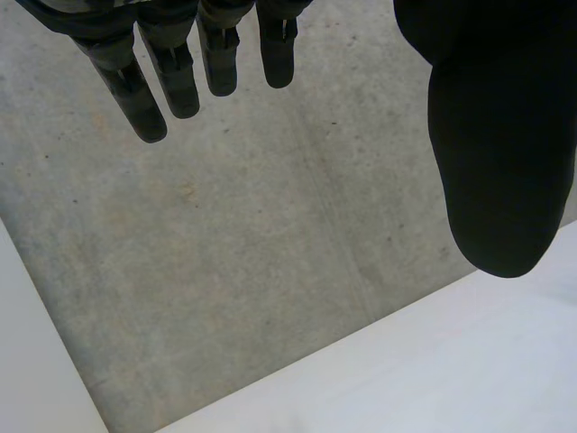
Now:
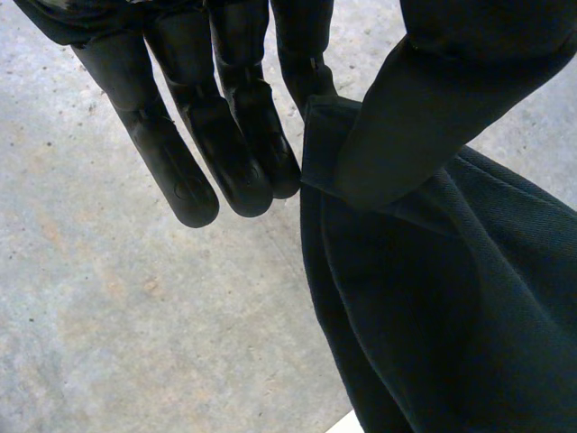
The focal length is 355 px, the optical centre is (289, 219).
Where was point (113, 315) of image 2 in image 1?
[149, 211]
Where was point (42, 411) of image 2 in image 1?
[80, 283]
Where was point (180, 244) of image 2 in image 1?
[220, 156]
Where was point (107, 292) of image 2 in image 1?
[146, 189]
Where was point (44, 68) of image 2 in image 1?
out of view
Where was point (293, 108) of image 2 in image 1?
[355, 38]
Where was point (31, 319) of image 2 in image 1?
[74, 200]
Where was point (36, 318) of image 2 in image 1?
[79, 201]
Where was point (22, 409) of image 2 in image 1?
[63, 277]
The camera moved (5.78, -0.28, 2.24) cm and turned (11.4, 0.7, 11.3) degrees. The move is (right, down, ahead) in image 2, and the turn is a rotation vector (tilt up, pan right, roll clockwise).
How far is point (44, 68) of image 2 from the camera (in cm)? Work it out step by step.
Match in image 1: out of view, so can't triangulate
Depth: about 69.4 cm
